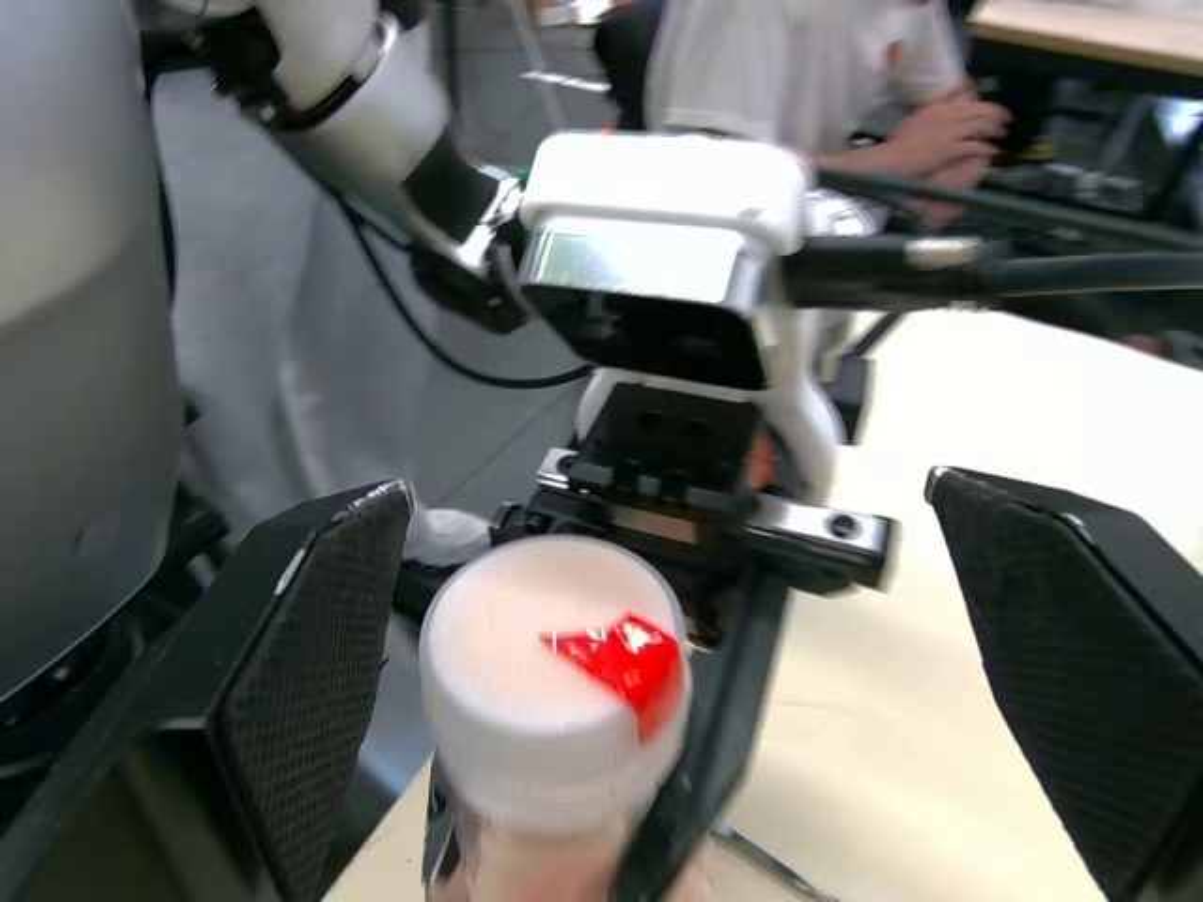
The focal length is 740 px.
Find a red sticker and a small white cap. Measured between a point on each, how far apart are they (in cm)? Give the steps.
Red sticker: pixel (628, 656), depth: about 9.8 cm
Small white cap: pixel (540, 750), depth: about 9.0 cm
Gap in the image plane: about 1.5 cm
Depth gap = 9.8 - 9.0 = 0.8 cm
Straight-line distance = sqrt(gap in the image plane^2 + depth gap^2) = sqrt(1.5^2 + 0.8^2) = 1.7 cm
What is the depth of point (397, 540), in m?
0.098
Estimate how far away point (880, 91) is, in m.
0.948
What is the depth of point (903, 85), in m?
0.964
